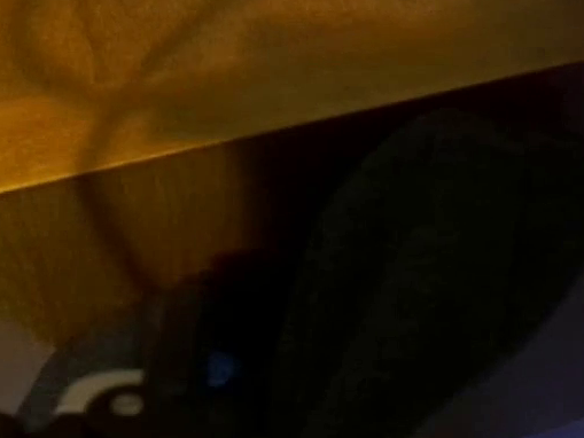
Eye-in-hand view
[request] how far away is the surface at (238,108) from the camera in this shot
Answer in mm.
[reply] 240 mm
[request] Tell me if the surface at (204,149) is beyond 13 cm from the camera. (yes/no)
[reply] yes
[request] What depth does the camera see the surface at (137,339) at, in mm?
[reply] 279 mm
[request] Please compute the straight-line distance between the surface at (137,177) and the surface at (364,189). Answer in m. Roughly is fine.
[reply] 0.06 m
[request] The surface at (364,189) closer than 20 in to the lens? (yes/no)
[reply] yes
